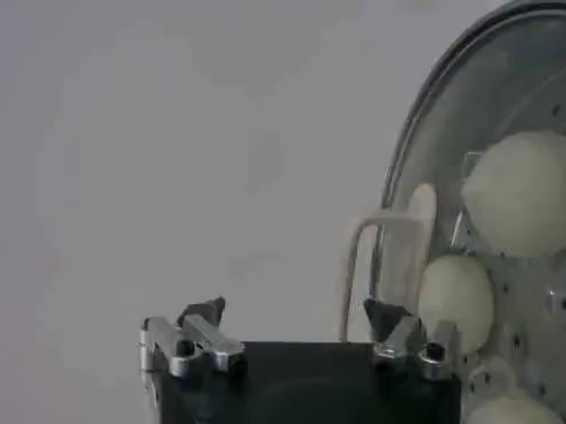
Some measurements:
[INFO] range to point (59, 295): 21 inches.
[INFO] point (59, 125) camera distance: 21 inches.
[INFO] point (306, 222) distance to camera: 22 inches.
[INFO] point (256, 196) observed depth: 22 inches.
[INFO] point (170, 53) distance to camera: 21 inches.
[INFO] point (361, 22) distance from lens: 22 inches.
[INFO] lens-to-point (362, 139) distance: 22 inches.
